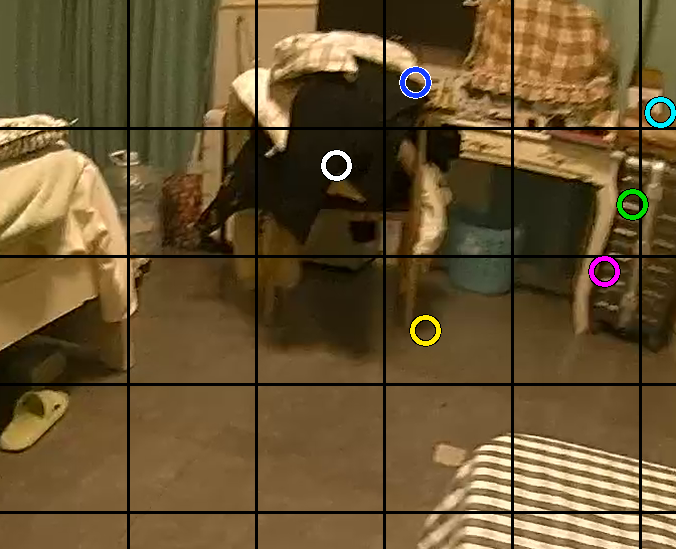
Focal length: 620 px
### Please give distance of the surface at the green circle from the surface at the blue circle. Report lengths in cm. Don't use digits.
Ninety-five centimetres.

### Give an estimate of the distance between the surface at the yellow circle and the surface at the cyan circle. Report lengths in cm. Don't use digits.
One hundred thirty-seven centimetres.

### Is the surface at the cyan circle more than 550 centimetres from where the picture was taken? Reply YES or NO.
NO.

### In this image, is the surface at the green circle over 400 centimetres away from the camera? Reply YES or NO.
NO.

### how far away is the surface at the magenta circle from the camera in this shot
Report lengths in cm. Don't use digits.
Two hundred eighteen centimetres.

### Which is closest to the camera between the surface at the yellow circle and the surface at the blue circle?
The surface at the blue circle.

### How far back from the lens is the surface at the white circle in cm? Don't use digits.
One hundred fifty-five centimetres.

